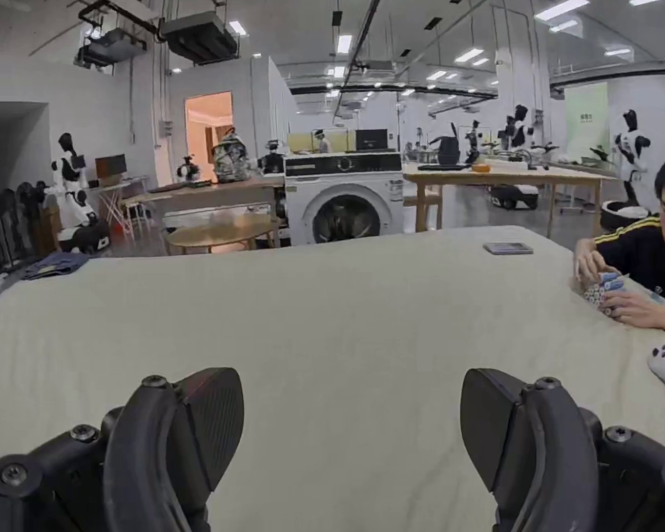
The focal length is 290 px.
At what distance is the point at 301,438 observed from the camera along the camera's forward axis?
1.020 feet

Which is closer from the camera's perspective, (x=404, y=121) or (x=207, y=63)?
(x=207, y=63)

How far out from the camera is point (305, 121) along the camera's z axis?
7681 mm

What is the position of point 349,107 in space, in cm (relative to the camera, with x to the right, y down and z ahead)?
(42.3, -440.5, 730.6)

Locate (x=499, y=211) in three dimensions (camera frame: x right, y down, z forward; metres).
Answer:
(2.458, -0.765, 3.781)

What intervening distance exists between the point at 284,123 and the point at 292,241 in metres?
6.68

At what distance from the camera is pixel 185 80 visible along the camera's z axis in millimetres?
5025

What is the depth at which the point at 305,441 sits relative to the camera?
0.31 m

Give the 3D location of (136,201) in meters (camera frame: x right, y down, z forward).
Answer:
(-1.108, -0.336, 1.374)

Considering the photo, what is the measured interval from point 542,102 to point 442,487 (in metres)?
7.40

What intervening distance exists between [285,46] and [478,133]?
5.80 m

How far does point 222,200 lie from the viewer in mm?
1533

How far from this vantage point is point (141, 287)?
2.311ft

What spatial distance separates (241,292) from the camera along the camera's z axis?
2.202 ft

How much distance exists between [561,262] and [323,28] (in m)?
8.78

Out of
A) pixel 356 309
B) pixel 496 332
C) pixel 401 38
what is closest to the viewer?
pixel 496 332

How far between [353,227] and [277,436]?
136.8cm

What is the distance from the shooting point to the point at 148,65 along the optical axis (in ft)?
13.93

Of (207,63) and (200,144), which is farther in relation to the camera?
(200,144)

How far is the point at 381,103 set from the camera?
7.14 m

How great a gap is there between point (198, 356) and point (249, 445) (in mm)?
208

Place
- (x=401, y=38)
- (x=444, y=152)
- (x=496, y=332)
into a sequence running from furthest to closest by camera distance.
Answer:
1. (x=401, y=38)
2. (x=444, y=152)
3. (x=496, y=332)

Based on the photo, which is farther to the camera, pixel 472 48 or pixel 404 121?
pixel 404 121
